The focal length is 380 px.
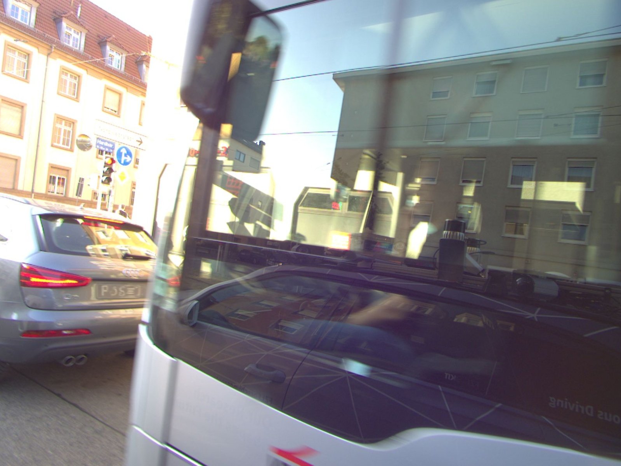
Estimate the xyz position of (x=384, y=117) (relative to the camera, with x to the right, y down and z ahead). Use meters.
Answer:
(0.20, -0.31, 1.08)

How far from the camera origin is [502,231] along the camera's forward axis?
114 cm

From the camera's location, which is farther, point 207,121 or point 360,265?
point 360,265

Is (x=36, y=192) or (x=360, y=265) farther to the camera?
(x=36, y=192)

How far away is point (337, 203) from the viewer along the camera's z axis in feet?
3.88

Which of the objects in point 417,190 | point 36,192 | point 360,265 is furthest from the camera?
point 36,192

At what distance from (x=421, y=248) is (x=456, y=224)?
0.13 m

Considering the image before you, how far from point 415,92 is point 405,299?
256 centimetres

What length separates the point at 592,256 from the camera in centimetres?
113

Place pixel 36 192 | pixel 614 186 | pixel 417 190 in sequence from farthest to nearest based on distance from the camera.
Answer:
pixel 36 192 > pixel 417 190 > pixel 614 186

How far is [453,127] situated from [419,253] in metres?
0.55

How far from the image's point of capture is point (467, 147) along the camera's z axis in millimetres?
1048

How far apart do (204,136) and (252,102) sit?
225mm

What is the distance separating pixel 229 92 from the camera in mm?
1393

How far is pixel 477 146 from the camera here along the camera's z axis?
1079 millimetres

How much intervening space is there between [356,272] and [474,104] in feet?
3.93

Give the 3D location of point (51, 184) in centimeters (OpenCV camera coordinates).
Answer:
(-1841, -334, 2625)

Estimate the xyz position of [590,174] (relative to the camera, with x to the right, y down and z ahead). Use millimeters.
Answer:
(738, -146, 1063)

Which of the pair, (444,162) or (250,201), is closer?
(444,162)

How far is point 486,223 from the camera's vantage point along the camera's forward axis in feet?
3.79

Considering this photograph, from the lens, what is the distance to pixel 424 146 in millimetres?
1134

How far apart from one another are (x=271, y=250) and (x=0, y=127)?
98.4 feet

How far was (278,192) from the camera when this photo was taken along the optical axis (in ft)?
3.95
